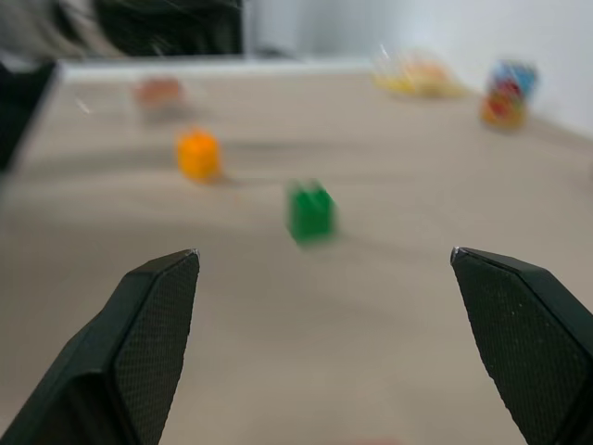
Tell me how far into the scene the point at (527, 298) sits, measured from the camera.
7.1 centimeters
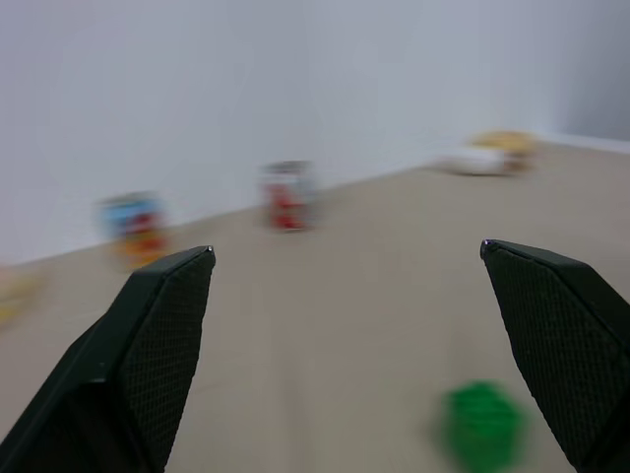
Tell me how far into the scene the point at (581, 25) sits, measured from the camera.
80.3 centimeters
